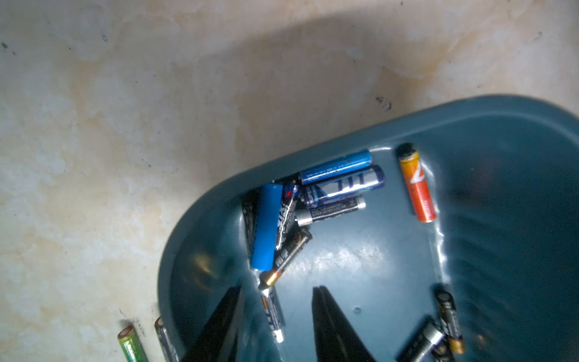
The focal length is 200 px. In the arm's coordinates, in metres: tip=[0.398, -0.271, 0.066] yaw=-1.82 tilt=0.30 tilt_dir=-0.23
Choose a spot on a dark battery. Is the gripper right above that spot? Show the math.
Dark battery: pixel (272, 313)
Where the gripper would land: (282, 253)
Error right in the image: about -0.007 m
Error up in the image: about -0.044 m
Image right, in the arm's axes = (cos(yaw), sin(yaw)) = (cos(-1.82), sin(-1.82)) = (-0.247, -0.969)
Image up, in the arm's axes = (-sin(yaw), cos(yaw)) = (0.969, -0.247)
Move = error right * image right + error up * image up = -0.007 * (-0.247, -0.969) + (-0.044) * (0.969, -0.247) = (-0.041, 0.018) m
Target = tip + move = (0.398, -0.271) + (-0.041, 0.018) = (0.357, -0.253) m
Distance to move = sqrt((-0.041)^2 + 0.018^2) = 0.045 m
Lined up (within 0.02 m)? 0.045 >= 0.02, so no
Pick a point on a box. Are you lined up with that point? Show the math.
Box: pixel (501, 219)
Where the gripper would land: (282, 253)
Error right in the image: about 0.104 m
Error up in the image: about 0.032 m
Image right, in the arm's axes = (cos(yaw), sin(yaw)) = (cos(-1.82), sin(-1.82)) = (-0.247, -0.969)
Image up, in the arm's axes = (-sin(yaw), cos(yaw)) = (0.969, -0.247)
Move = error right * image right + error up * image up = 0.104 * (-0.247, -0.969) + 0.032 * (0.969, -0.247) = (0.005, -0.109) m
Target = tip + move = (0.398, -0.271) + (0.005, -0.109) = (0.403, -0.380) m
Distance to move = sqrt(0.005^2 + (-0.109)^2) = 0.109 m
Lined up (within 0.02 m)? 0.109 >= 0.02, so no
